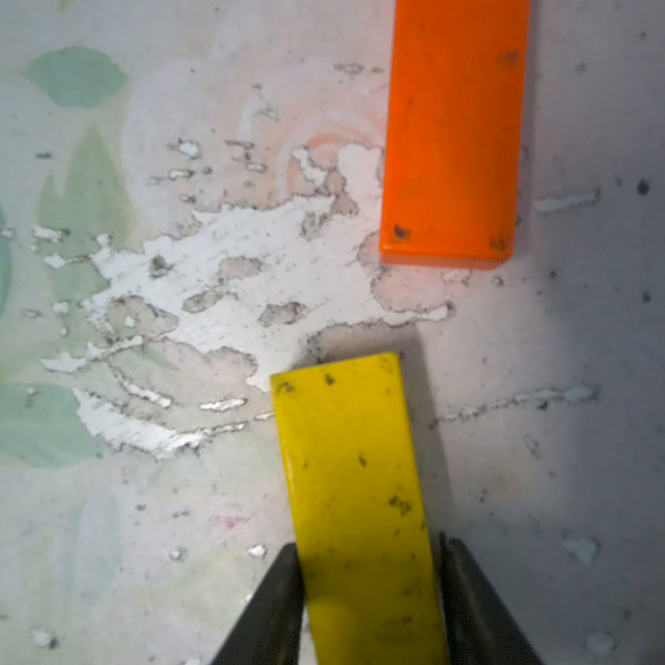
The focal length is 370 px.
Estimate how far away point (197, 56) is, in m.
0.097
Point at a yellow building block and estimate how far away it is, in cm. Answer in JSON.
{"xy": [353, 489], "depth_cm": 8.3}
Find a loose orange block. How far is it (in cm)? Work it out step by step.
Position in the image: (454, 132)
Edges: (387, 127), (521, 136)
Size in pixels = √((521 - 387)² + (136 - 127)²) = 134 px
Physical size ≈ 2.8 cm
Distance = focal length × physical size / size in pixels = 370 × 2.8 / 134 = 7.7 cm
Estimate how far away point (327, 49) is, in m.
0.095
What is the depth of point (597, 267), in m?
0.092
